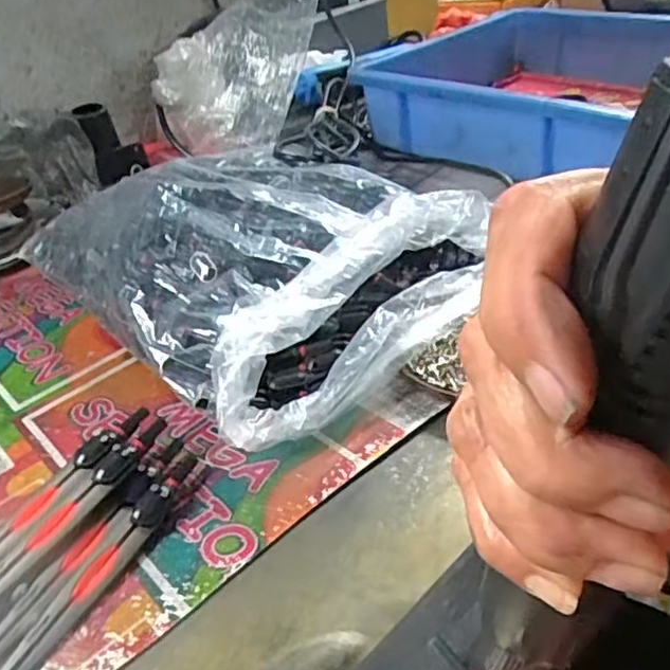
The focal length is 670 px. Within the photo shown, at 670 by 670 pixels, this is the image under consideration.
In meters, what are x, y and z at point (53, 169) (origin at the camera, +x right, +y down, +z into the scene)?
(-0.264, -0.155, 0.628)

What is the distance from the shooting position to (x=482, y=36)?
2.376 feet

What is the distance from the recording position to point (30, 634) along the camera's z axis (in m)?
0.27

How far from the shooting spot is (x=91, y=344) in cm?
44.4

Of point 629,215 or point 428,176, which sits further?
point 428,176

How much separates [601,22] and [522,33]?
0.08 meters

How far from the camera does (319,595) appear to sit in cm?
27.5

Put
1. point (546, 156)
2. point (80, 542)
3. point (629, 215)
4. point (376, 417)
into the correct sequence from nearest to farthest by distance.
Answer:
point (629, 215) < point (80, 542) < point (376, 417) < point (546, 156)

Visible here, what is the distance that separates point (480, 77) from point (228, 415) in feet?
1.95

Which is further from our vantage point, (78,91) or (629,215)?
(78,91)

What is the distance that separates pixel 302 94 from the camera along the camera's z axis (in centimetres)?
69.4

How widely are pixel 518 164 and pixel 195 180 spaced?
27.4 centimetres

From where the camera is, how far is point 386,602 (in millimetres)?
270

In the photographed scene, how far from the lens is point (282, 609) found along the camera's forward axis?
27.1 cm

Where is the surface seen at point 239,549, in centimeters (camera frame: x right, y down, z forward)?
(-4.2, 9.5, 29.7)

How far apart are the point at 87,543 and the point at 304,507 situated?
0.320 feet

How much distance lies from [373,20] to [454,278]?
0.53m

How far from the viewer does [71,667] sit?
263 millimetres

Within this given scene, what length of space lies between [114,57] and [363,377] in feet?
1.67

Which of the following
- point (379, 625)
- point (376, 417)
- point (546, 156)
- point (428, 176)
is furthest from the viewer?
point (428, 176)

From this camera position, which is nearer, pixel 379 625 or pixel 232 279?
pixel 379 625

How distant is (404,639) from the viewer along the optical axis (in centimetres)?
24.8

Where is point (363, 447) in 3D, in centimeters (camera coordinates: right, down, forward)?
(1.4, 5.7, 33.9)
